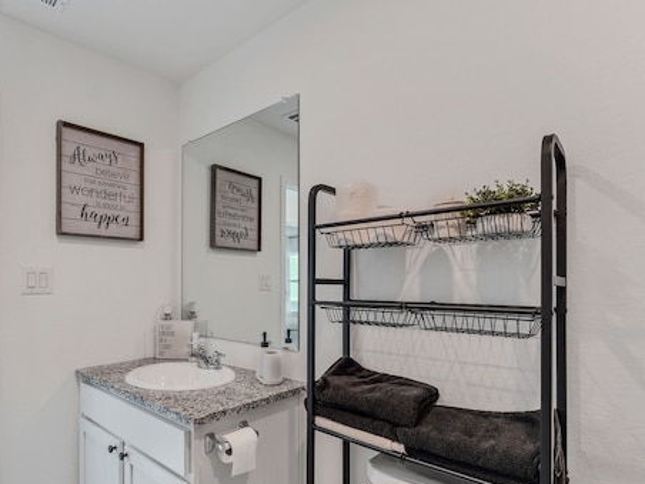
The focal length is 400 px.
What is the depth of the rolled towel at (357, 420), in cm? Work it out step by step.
Edges: (315, 409), (396, 433)
Real size ≈ 23.2 cm
Size in the image = √((396 − 315)² + (433 − 409)²) = 84 px
Depth = focal length × real size ÷ size in the image = 400 × 23.2 ÷ 84 = 110.5 cm
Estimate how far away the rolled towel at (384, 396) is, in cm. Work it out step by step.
Edges: (320, 377), (427, 413)
Real size ≈ 31.7 cm
Size in the image = √((427 − 320)² + (413 − 377)²) = 113 px
Depth = focal length × real size ÷ size in the image = 400 × 31.7 ÷ 113 = 112.2 cm
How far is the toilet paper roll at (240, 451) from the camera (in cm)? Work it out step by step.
Edges: (238, 428), (238, 475)
Real size ≈ 14.9 cm
Size in the image = 475 − 428 = 47 px
Depth = focal length × real size ÷ size in the image = 400 × 14.9 ÷ 47 = 126.8 cm
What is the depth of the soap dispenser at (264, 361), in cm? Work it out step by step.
Edges: (266, 331), (264, 384)
Real size ≈ 21.2 cm
Size in the image = √((266 − 264)² + (384 − 331)²) = 53 px
Depth = focal length × real size ÷ size in the image = 400 × 21.2 ÷ 53 = 160.0 cm
